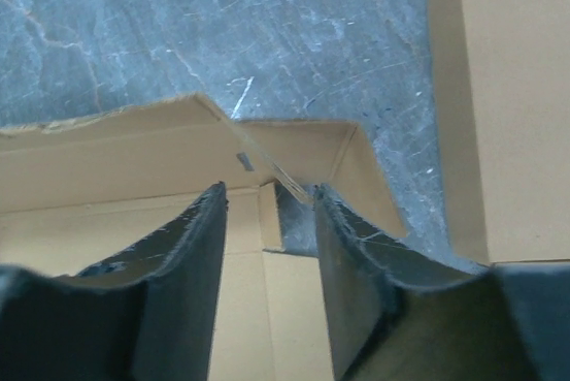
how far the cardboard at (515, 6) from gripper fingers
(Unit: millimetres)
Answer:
About 287 millimetres.
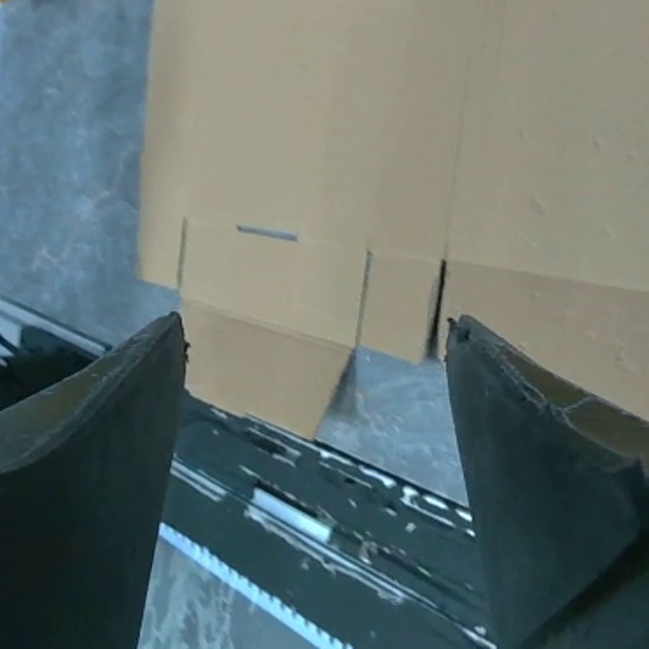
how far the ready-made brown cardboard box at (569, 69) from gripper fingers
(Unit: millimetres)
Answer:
About 253 millimetres.
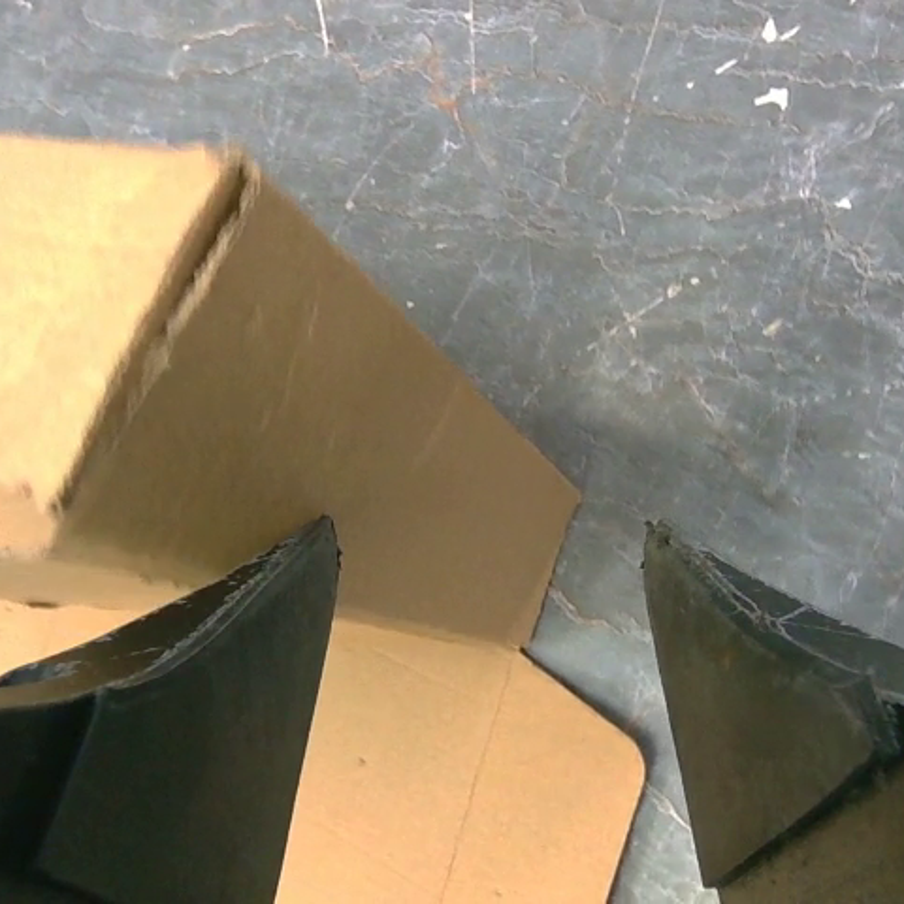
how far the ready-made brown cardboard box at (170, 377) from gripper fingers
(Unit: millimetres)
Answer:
About 69 millimetres.
